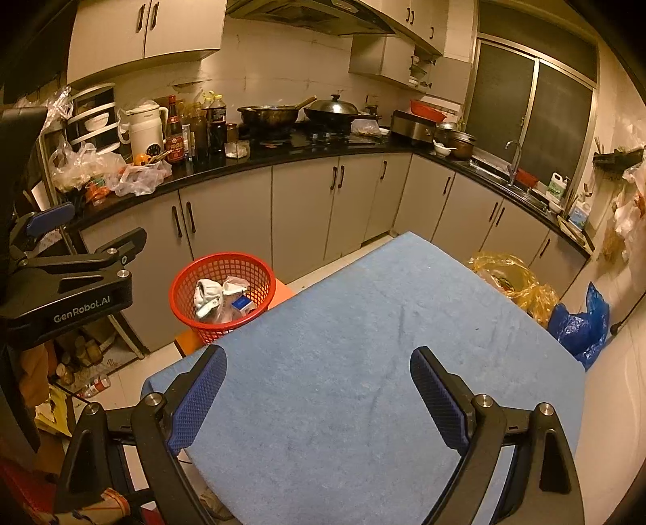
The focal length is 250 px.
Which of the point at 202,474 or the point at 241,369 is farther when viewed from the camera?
the point at 241,369

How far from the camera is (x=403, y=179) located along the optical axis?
1.644 metres

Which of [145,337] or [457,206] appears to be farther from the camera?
[457,206]

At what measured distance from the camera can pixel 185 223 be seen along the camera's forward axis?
2.639 feet

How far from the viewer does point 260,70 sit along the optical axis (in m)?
0.954

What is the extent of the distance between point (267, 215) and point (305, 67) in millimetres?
994

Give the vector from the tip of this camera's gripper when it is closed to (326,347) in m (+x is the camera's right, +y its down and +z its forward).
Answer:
(0.012, 0.068, 0.240)

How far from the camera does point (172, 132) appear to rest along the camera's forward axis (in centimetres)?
68.2

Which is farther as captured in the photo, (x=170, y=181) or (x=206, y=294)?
(x=170, y=181)

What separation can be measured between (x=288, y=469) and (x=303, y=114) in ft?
5.612

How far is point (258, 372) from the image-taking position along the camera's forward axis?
1.069ft

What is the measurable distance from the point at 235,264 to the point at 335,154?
85.1 centimetres

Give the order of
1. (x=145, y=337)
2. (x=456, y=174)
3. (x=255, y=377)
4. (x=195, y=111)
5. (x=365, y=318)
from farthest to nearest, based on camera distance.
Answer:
(x=456, y=174) → (x=145, y=337) → (x=195, y=111) → (x=365, y=318) → (x=255, y=377)

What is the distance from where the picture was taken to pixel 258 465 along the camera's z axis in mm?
232

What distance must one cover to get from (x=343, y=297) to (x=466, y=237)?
1475 mm

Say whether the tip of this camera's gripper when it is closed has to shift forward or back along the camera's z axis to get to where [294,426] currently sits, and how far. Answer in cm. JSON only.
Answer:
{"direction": "forward", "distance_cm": 14.7}

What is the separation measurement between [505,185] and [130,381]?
2478 millimetres

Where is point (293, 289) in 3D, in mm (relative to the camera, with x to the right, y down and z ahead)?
(-138, 65, 1439)

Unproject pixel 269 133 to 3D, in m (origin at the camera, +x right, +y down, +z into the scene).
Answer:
(-0.228, -0.692, 1.033)

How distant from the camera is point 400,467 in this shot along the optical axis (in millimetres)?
239

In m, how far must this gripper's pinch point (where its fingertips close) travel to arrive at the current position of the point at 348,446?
0.223

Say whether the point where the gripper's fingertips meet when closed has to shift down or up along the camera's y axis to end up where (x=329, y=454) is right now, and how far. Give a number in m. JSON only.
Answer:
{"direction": "down", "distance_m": 0.181}

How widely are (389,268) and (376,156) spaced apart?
3.512ft

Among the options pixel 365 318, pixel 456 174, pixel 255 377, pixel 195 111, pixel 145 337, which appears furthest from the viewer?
pixel 456 174

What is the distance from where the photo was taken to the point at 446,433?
0.070 meters

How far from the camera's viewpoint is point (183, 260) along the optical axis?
0.885m

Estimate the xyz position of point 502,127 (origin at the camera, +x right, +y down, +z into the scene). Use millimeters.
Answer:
(1446, -1178, 1258)
